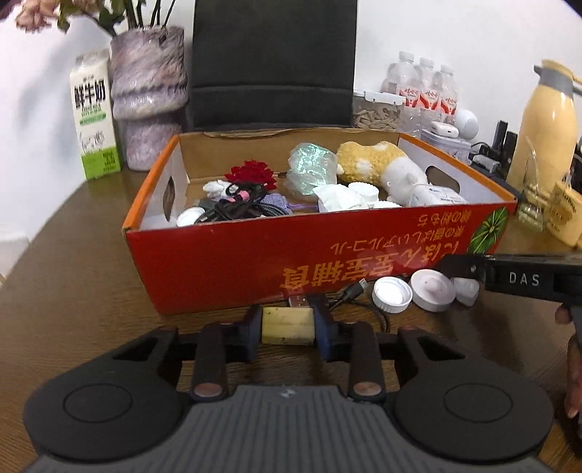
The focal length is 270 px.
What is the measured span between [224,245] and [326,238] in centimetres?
5.9

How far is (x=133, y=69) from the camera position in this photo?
290mm

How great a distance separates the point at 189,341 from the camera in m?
0.093

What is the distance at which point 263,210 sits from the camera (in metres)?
0.248

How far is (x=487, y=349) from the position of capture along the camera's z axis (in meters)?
0.148

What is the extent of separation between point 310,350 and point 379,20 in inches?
23.56

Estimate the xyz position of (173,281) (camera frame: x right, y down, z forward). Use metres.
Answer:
(-0.070, 0.023, 0.152)

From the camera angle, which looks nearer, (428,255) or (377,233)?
(377,233)

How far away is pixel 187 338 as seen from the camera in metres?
0.095

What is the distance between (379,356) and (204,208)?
8.92 inches

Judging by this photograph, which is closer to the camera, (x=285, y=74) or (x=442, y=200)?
(x=442, y=200)

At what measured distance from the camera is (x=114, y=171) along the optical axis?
0.403 m

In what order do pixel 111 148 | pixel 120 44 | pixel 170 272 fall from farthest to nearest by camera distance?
1. pixel 111 148
2. pixel 120 44
3. pixel 170 272

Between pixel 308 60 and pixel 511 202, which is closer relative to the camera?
pixel 511 202

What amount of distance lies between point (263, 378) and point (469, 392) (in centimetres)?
11.6

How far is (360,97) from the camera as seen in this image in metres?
0.399

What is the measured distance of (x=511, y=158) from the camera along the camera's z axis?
0.576m

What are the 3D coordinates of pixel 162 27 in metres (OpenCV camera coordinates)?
(-0.186, -0.317, 0.271)

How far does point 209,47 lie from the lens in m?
0.312

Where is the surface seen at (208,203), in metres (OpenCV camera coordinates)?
(-0.081, -0.039, 0.262)

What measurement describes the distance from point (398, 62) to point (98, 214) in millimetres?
606

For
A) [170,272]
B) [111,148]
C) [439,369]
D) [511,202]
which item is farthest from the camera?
[111,148]

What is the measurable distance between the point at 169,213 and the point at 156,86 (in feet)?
0.797
